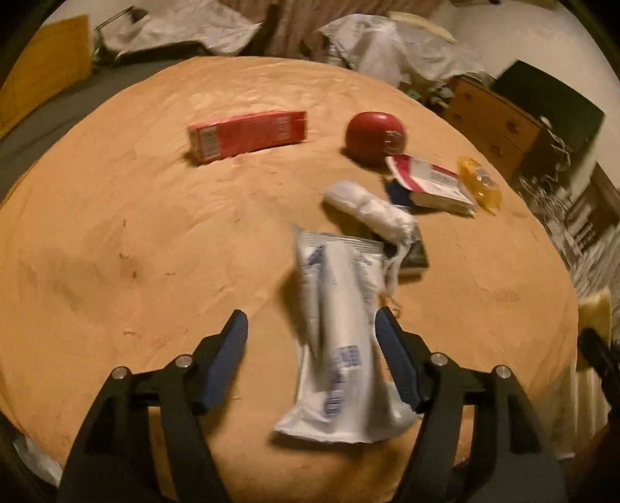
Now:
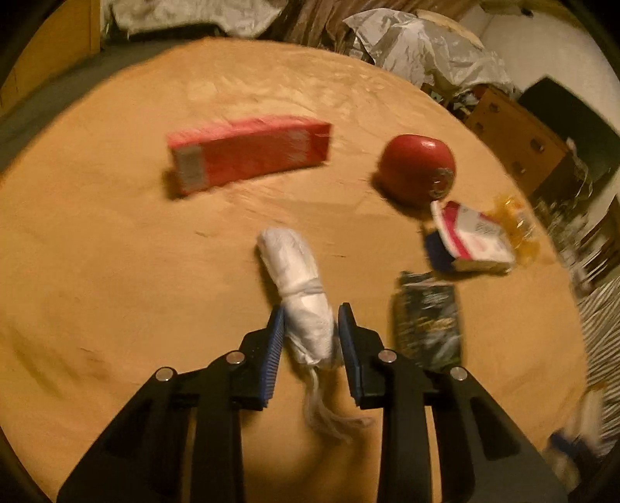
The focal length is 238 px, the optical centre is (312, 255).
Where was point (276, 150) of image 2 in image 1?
[268, 131]
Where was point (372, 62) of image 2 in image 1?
[349, 67]
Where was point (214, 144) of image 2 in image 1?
[225, 126]
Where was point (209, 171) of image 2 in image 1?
[221, 146]
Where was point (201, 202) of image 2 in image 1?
[217, 166]
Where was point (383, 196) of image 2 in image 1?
[350, 158]
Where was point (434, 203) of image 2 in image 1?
[388, 158]
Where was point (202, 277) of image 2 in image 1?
[221, 204]
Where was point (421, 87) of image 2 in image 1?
[399, 86]
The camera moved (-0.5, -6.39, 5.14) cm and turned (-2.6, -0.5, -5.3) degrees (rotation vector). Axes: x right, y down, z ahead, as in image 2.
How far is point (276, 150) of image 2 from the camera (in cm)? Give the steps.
Match in image 1: (268, 131)
Lens distortion: too large to triangulate
Depth by eye ~ 15.8 cm
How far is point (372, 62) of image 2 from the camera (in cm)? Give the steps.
Match in image 1: (349, 67)
Lens distortion: too large to triangulate
Depth by eye ~ 129.2 cm
